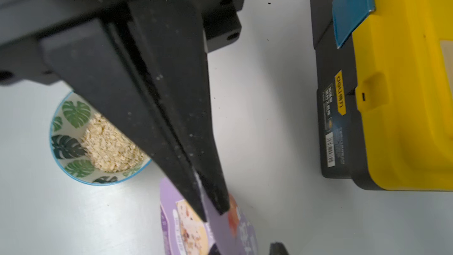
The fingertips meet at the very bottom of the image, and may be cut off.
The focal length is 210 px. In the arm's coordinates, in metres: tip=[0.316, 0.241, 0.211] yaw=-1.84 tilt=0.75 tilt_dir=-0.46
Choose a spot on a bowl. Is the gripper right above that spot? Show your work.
Bowl: at (74, 112)
Where the gripper would land: (223, 214)
Gap right in the picture: about -0.183 m
Gap up in the picture: about 0.111 m
Picture right, in the arm's axes = (cos(yaw), sin(yaw)) = (cos(-1.84), sin(-1.84)) = (-0.266, -0.964)
Picture up, in the arm's axes = (-sin(yaw), cos(yaw)) = (0.964, -0.266)
Move = gap right * picture right + gap up * picture up = -0.183 * (-0.266, -0.964) + 0.111 * (0.964, -0.266) = (0.156, 0.147) m
Target = tip + move = (0.316, 0.241) + (0.156, 0.147) = (0.472, 0.388) m
Length of the move = sqrt(0.156^2 + 0.147^2) = 0.214 m
Lined up (within 0.02 m)? 0.214 >= 0.02, so no
